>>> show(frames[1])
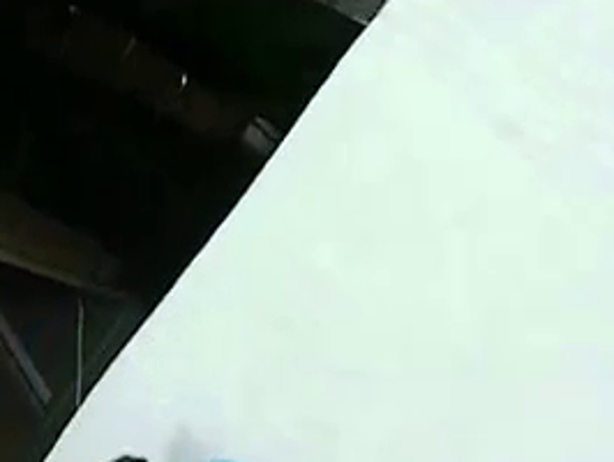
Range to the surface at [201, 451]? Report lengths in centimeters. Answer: 37.3 centimeters
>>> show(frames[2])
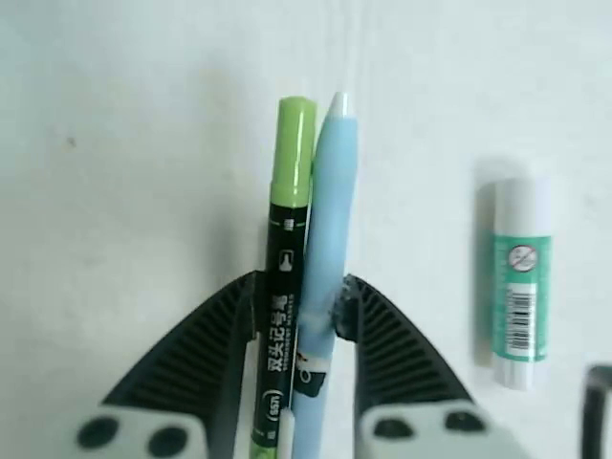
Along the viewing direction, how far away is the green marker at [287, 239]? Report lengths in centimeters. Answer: 12.9 centimeters
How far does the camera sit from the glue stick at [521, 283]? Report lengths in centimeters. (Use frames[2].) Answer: 17.7 centimeters
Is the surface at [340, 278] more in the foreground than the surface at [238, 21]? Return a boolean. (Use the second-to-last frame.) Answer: true
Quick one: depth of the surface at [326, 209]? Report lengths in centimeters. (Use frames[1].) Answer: 37.3 centimeters
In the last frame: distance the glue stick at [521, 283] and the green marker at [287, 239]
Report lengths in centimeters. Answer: 10.6 centimeters
